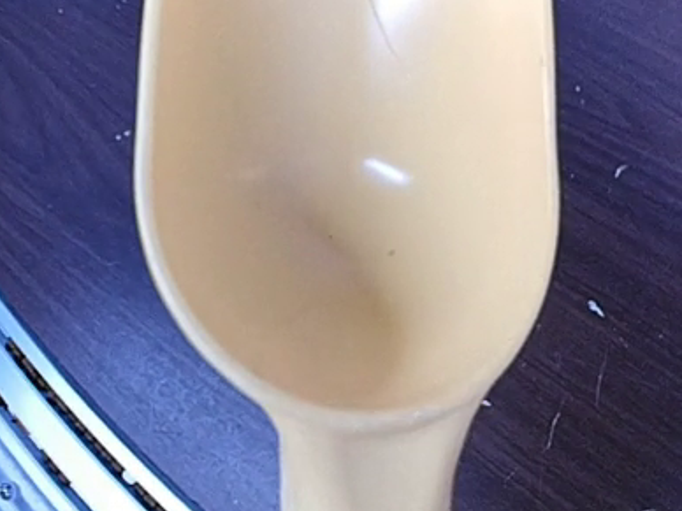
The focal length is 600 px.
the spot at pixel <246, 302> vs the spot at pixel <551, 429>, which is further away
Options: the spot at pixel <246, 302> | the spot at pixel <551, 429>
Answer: the spot at pixel <551, 429>
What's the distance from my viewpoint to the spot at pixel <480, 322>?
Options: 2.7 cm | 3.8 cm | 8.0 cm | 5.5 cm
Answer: 8.0 cm
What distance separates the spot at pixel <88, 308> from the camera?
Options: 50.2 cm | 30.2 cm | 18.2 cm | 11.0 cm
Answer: 30.2 cm
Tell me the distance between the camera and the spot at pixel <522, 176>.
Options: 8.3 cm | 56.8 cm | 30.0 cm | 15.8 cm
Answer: 8.3 cm
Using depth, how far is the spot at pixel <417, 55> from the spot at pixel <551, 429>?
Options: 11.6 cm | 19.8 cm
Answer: 19.8 cm
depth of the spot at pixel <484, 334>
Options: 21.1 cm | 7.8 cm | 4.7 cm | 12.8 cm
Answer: 7.8 cm
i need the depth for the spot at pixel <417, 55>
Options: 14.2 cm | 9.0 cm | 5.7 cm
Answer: 9.0 cm
